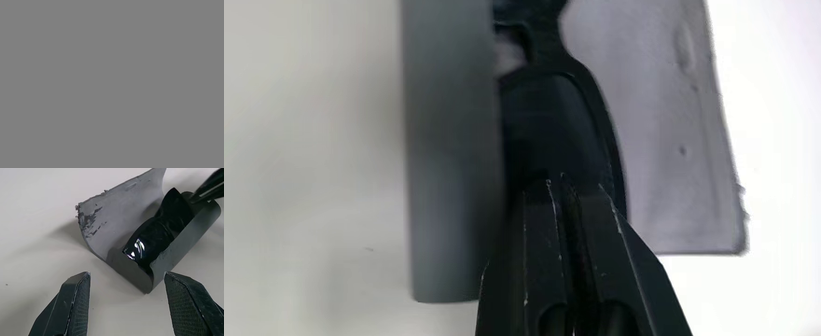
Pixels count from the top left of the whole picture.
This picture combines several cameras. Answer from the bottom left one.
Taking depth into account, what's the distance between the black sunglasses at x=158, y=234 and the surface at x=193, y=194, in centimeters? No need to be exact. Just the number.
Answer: 9
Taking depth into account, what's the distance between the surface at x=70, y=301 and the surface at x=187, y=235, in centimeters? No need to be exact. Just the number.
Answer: 16
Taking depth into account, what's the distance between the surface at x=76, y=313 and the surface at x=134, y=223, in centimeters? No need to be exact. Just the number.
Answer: 17
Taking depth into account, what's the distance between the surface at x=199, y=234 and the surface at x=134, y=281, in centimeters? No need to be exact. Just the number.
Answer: 9
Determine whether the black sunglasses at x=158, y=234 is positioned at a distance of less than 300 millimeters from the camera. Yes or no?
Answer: Yes
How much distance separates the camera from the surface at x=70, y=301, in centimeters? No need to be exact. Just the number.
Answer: 7
